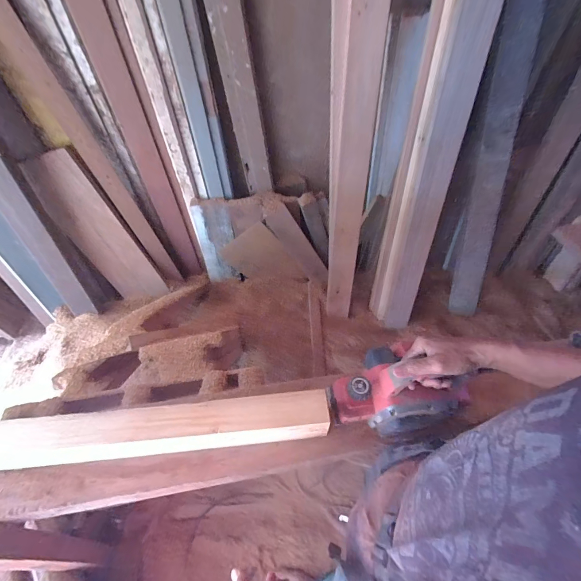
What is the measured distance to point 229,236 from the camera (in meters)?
1.377

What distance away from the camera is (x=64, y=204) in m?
1.061

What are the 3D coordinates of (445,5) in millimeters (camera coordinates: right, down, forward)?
(299, -551, 590)

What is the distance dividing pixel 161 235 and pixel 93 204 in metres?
0.272

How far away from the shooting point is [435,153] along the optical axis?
3.326 feet

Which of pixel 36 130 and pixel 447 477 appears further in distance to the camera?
pixel 36 130

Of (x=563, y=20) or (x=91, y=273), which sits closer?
(x=563, y=20)

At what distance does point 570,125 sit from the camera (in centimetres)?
97.1

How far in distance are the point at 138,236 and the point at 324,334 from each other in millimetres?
895

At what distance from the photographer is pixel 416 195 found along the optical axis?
3.765ft

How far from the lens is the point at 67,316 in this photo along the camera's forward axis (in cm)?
128.9

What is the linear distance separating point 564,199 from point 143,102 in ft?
5.180

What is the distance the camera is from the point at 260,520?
1104 millimetres

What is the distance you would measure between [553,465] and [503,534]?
5.5 cm

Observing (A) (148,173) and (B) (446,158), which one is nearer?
(B) (446,158)

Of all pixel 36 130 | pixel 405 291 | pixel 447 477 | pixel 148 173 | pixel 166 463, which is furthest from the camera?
pixel 405 291

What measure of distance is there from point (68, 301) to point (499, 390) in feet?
4.864

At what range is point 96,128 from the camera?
99.4cm

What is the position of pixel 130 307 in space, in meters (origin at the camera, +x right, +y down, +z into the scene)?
(-0.747, 0.077, 1.424)

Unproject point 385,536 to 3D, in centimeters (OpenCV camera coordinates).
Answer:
(10.6, 27.6, 34.2)

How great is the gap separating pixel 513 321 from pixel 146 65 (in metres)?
1.707

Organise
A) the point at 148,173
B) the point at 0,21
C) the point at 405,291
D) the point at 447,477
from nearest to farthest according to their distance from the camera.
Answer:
the point at 447,477, the point at 0,21, the point at 148,173, the point at 405,291

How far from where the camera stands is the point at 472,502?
24.6 cm
